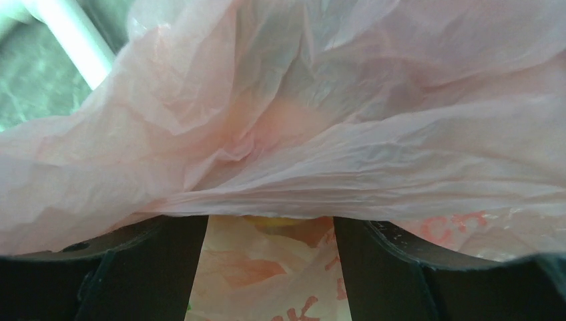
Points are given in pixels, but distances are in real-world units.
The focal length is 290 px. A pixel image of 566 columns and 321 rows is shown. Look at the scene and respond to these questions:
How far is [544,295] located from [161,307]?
96 millimetres

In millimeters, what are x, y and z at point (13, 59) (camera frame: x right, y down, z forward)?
(-215, -82, 228)

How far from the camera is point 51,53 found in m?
0.222

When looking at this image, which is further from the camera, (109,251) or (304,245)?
(304,245)

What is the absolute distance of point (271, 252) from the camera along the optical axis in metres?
0.155

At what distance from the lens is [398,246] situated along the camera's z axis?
0.078 m

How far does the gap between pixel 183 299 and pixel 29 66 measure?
0.778ft

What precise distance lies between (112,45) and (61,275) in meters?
0.214

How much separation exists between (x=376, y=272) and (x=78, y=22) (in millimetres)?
234

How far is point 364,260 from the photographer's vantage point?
0.304 ft

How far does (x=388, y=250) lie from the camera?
0.245 feet

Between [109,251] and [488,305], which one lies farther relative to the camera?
[109,251]

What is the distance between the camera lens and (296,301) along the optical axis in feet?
0.511

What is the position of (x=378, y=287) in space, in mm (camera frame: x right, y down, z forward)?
(27, 35, 80)

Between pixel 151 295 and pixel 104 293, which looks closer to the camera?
pixel 104 293

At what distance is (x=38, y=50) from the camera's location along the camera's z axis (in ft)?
0.735

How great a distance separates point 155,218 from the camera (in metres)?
0.100

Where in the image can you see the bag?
(300, 101)
